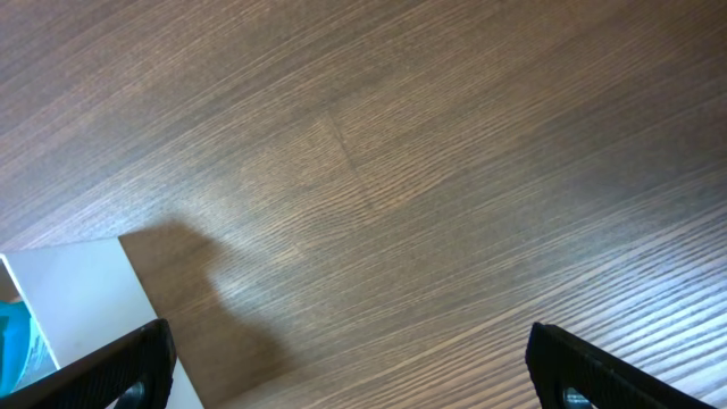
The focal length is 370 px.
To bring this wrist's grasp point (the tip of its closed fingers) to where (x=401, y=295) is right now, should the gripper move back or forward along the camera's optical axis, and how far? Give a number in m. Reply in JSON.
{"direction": "forward", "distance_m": 0.221}

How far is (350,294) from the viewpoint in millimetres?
320

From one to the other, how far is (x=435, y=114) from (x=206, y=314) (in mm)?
271

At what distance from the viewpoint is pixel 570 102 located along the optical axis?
0.298m

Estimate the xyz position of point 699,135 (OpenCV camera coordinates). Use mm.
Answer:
(266, -53, 287)

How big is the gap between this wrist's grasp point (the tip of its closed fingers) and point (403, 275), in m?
0.225

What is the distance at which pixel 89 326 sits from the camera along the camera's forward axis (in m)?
0.272

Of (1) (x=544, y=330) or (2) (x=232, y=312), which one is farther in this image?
(2) (x=232, y=312)

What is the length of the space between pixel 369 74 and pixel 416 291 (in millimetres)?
190

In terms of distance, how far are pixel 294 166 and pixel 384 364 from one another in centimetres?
18.9

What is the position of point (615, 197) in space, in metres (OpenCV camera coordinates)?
(0.206, -0.005, 0.295)

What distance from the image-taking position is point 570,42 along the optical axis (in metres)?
0.297

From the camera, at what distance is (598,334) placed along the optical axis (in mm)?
298

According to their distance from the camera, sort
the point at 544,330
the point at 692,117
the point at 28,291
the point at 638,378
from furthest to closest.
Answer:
the point at 692,117 > the point at 28,291 > the point at 544,330 > the point at 638,378

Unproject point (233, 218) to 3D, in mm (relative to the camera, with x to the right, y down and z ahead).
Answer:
(-114, 14, 332)

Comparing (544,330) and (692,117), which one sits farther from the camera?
(692,117)

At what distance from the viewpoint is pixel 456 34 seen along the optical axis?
1.008 ft

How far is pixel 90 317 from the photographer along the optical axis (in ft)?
0.907

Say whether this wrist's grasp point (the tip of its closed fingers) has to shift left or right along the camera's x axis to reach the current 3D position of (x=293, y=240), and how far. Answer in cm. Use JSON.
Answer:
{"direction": "left", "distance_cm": 5.8}

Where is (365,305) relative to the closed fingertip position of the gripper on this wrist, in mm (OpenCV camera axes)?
(5, 53, 224)

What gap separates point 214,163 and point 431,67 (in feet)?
0.684

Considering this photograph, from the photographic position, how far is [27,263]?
25.3cm

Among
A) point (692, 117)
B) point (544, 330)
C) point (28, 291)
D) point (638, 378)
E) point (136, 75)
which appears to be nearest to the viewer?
point (638, 378)

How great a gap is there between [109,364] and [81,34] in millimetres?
402

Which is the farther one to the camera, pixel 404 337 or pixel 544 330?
pixel 404 337

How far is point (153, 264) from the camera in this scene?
0.341 meters

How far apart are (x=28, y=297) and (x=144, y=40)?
0.773 feet
